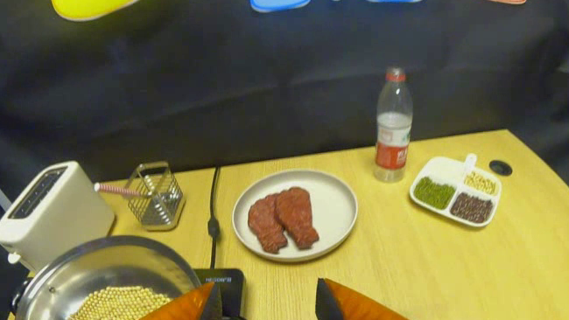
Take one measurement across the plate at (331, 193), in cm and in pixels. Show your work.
Physical size ≈ 21.0 cm
Edge pixels: (233, 215), (356, 215)
Apparent size = 356 - 233 = 123 px
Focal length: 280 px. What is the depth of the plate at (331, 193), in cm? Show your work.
Depth = focal length · physical size / apparent size = 280 · 21.0 / 123 = 47.8 cm
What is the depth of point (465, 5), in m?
0.371
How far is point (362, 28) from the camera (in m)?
0.450
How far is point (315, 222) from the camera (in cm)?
45.8
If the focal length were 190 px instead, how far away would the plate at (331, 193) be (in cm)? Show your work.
Depth = focal length · physical size / apparent size = 190 · 21.0 / 123 = 32.4 cm
